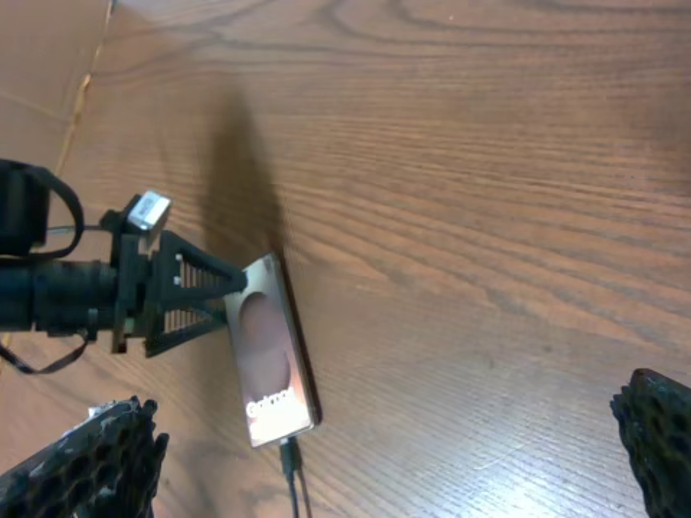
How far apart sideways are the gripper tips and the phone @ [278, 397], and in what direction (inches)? left: 3.2in
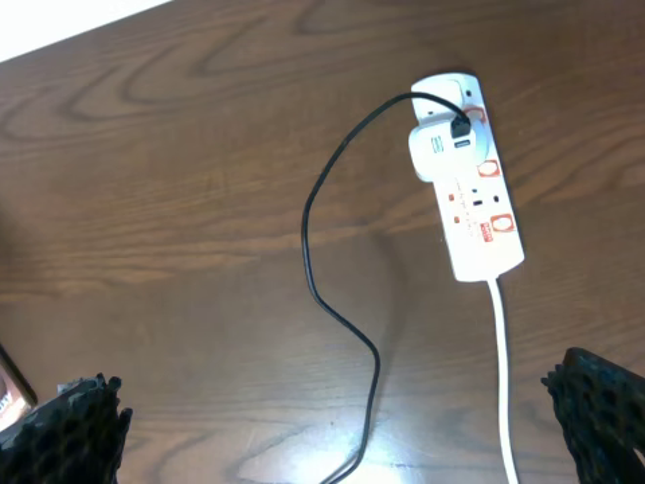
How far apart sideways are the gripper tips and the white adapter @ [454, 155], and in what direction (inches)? right: 4.6in
